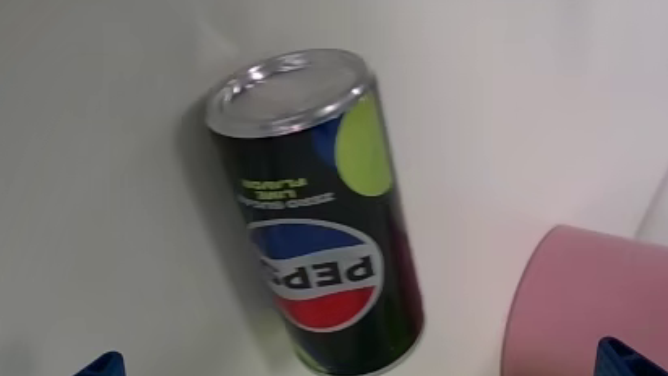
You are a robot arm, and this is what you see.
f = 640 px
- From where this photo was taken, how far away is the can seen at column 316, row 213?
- 18.4 centimeters
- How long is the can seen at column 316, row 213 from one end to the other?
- 11.5 centimeters
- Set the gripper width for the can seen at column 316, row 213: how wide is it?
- 4.8 centimeters
